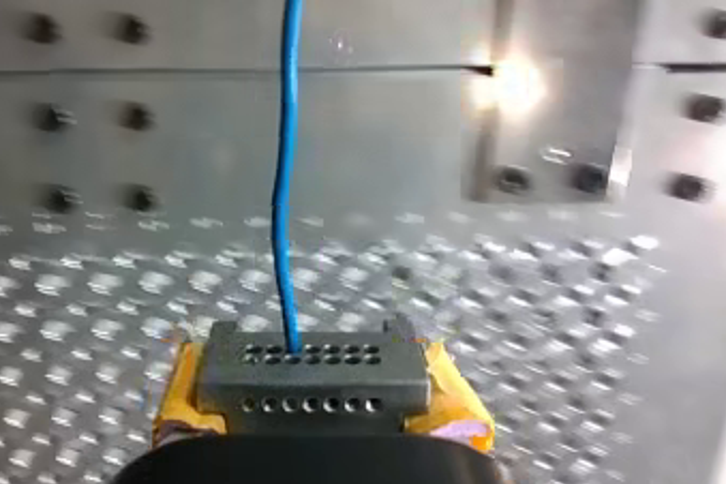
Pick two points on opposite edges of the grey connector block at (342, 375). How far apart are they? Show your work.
Physical size: about 4.0 cm
Edge pixels: (197, 379), (426, 374)
Size in the image = sqrt((426 - 197)^2 + (379 - 374)^2) = 229 px
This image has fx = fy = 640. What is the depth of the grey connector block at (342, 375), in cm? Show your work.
Depth = focal length * physical size / size in the image = 640 * 4.0 / 229 = 11.2 cm
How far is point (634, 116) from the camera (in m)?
0.240
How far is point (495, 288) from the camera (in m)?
0.263
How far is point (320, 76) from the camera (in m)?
0.233
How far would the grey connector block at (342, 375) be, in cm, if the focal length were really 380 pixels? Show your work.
Depth = focal length * physical size / size in the image = 380 * 4.0 / 229 = 6.6 cm
